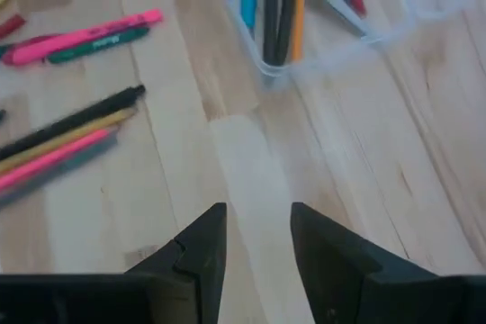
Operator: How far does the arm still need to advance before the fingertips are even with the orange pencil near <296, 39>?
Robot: Close to 16.6 centimeters.
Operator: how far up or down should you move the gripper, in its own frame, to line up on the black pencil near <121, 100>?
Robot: It's 2.2 centimeters up in the gripper's frame.
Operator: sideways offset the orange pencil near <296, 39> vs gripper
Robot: Close to 4.2 centimeters right.
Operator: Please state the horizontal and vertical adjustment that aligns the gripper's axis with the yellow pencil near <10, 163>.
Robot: Shift 18.5 centimeters left and 2.3 centimeters down.
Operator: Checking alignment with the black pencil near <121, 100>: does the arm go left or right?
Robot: Easy: left.
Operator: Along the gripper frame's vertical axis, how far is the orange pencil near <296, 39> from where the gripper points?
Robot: You'd move 6.8 centimeters up.
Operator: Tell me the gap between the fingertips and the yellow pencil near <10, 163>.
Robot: About 22.0 centimeters straight-line.
